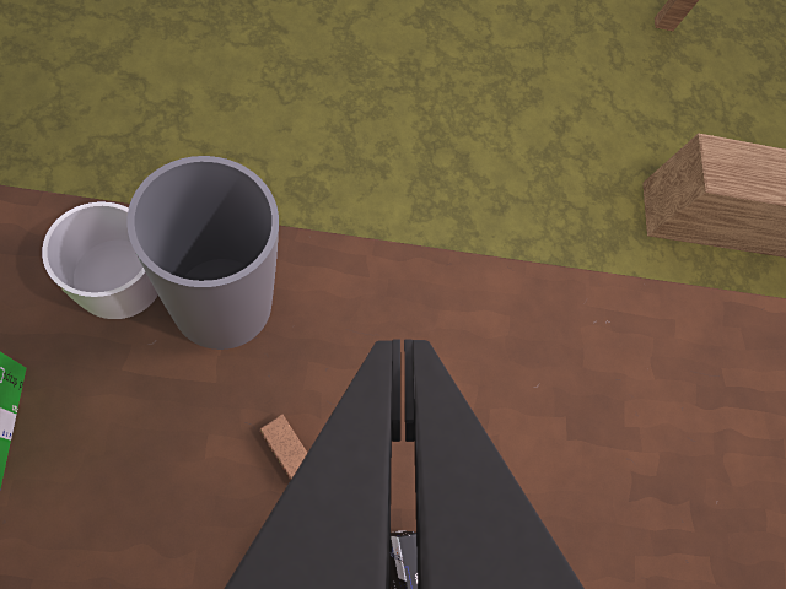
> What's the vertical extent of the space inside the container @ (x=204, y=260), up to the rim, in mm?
153
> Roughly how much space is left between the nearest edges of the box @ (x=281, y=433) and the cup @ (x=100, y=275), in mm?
139
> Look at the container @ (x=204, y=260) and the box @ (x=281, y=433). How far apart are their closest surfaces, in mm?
69
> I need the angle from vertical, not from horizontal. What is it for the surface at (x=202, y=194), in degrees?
1
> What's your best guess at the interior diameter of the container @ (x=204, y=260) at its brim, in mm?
82
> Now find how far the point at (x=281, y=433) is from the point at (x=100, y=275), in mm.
201
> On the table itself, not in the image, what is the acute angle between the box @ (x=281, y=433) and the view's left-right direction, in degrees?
55
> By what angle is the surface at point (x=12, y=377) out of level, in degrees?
90
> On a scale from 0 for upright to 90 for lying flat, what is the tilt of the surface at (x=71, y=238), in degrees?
2
